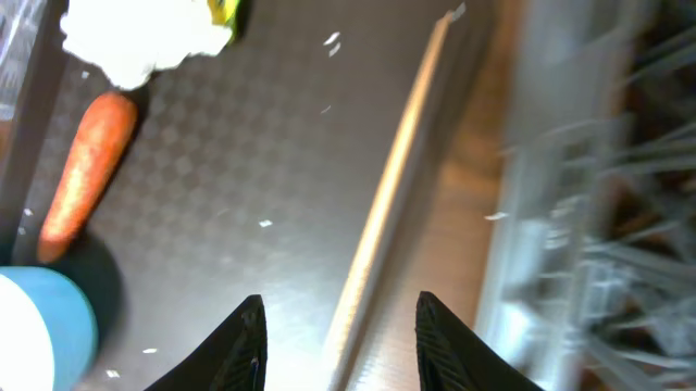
(1) Check: the carrot stick at (107, 124) lies to the left of the end effector? Answer yes or no.
Solution: yes
(2) How far to go forward till I'm level with the carrot stick at (107, 124)?
Solution: 16.0cm
(3) In the gripper frame, what's the up/down move from the current aim to the carrot stick at (107, 124)?
Solution: 1.6cm up
